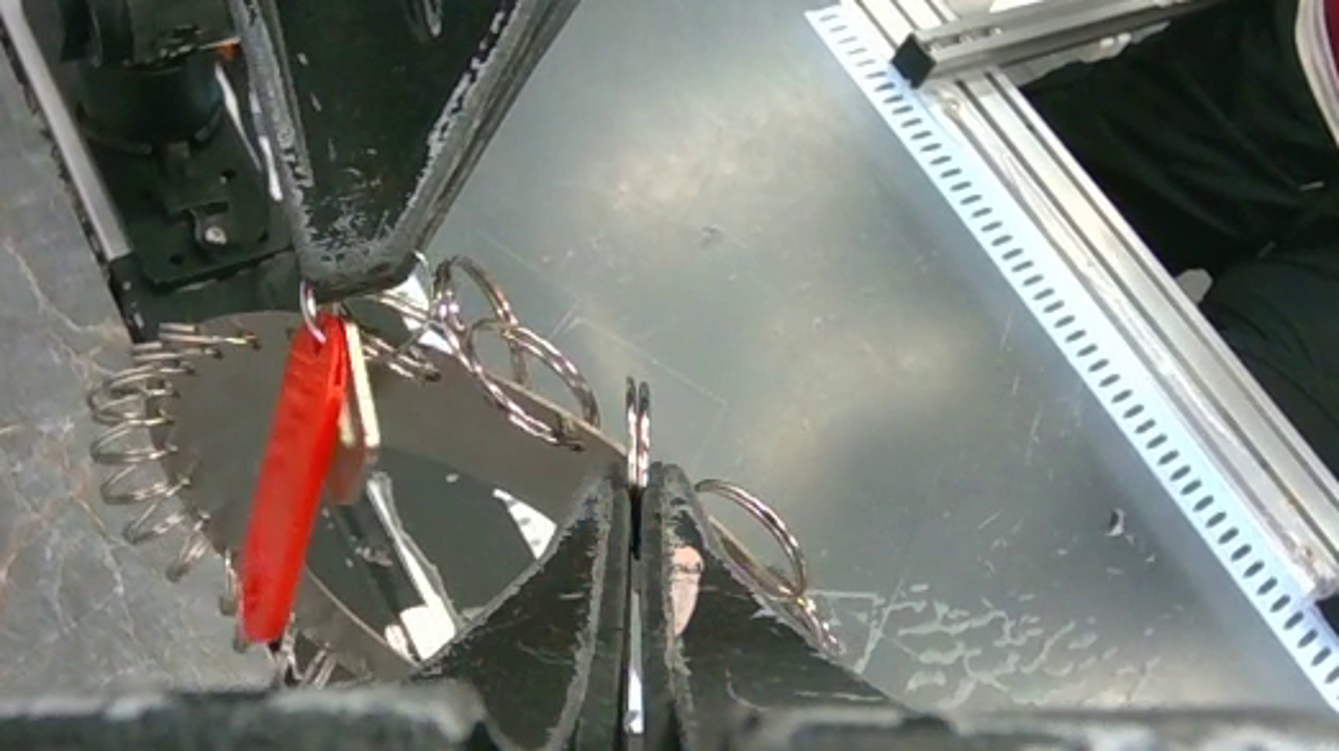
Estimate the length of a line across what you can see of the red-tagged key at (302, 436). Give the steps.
Actual span ≈ 4.7 cm
Opposite edges: (254, 638), (332, 317)
Span in pixels = √((332 - 254)² + (638 - 317)²) = 330 px
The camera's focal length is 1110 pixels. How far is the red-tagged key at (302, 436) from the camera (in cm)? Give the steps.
Distance = focal length · actual span / span in pixels = 1110 · 4.7 / 330 = 15.8 cm
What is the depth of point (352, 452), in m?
0.149
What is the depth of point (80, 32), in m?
0.439
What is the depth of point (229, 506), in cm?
16.1
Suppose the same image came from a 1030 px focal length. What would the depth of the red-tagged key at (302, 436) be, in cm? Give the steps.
Distance = focal length · actual span / span in pixels = 1030 · 4.7 / 330 = 14.7 cm
